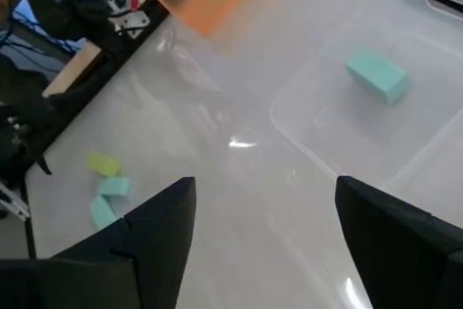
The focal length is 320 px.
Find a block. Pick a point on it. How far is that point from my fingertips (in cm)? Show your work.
Where the fingertips would meet: pixel (274, 194), depth: about 10.9 cm
Block: pixel (383, 77), depth: about 32.8 cm
Forward = object depth - fingertip depth = 32.8 - 10.9 = 21.9 cm
Right of the fingertips: about 13.4 cm
Down from the fingertips: about -8.2 cm
Distance = sqrt(forward^2 + right^2 + down^2) = sqrt(21.9^2 + 13.4^2 + (-8.2)^2) = 27.0 cm
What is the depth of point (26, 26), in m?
1.415
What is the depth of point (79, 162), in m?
0.616
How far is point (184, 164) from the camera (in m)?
0.476
